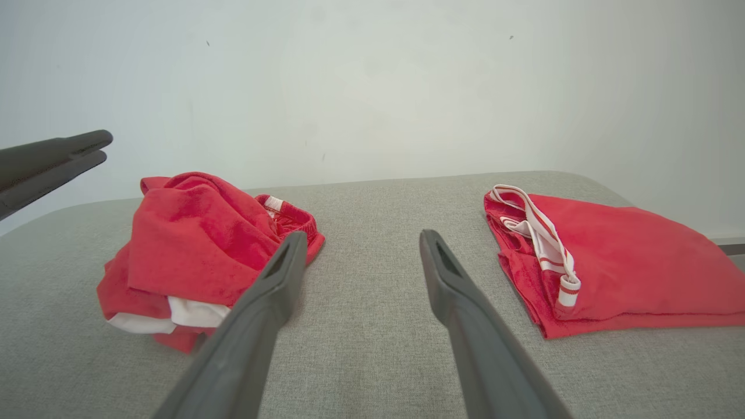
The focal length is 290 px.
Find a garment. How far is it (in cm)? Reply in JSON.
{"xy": [192, 244], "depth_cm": 19.1}
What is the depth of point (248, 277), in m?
0.200
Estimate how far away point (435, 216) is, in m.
0.354
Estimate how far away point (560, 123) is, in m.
0.570
